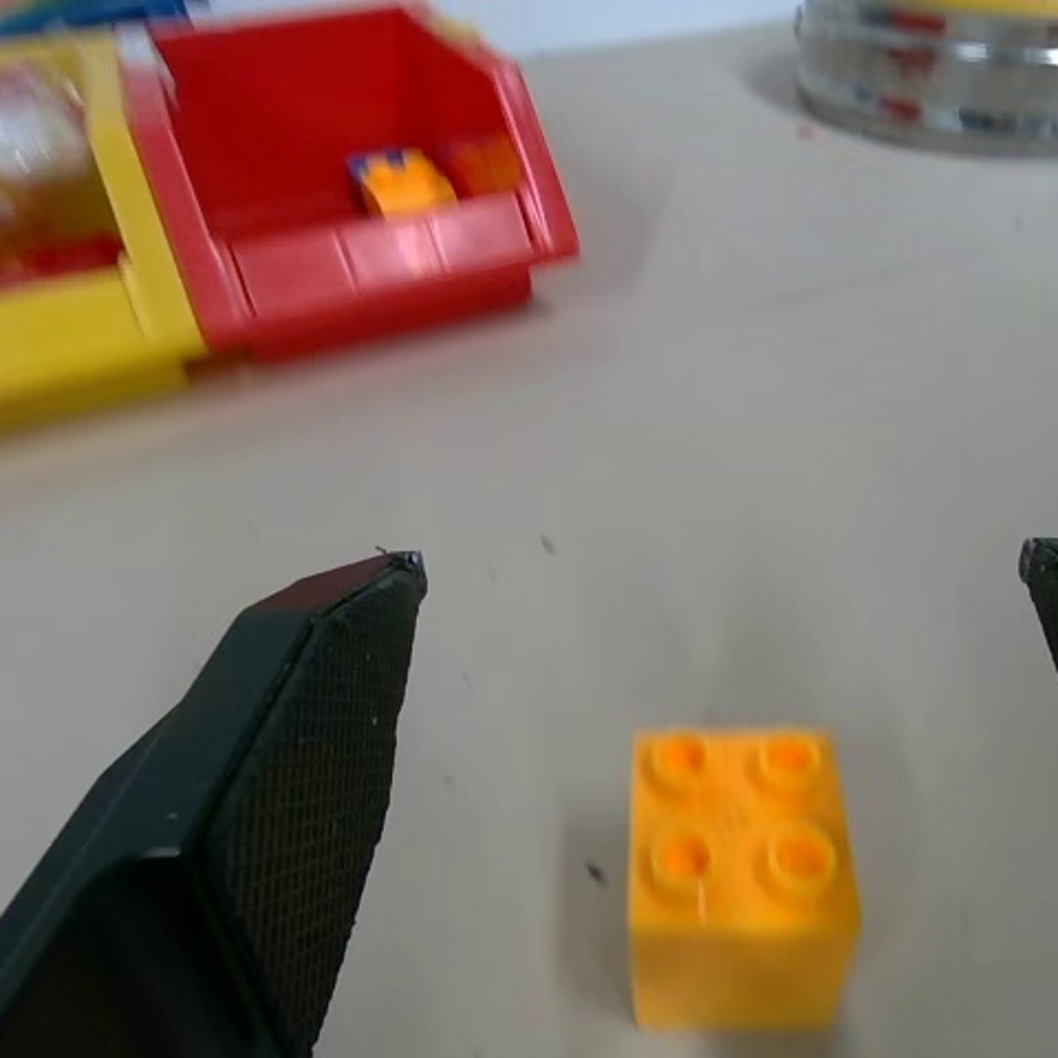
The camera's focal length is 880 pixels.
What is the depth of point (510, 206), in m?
0.300
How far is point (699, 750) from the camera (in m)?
0.137
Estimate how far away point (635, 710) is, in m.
0.192
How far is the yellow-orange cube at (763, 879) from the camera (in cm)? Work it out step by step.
Real size ~ 3.2 cm
Opposite edges: (629, 879), (854, 879)
Size in pixels = 854 - 629 = 225 px
Distance from the camera = focal length * real size / size in pixels = 880 * 3.2 / 225 = 12.5 cm
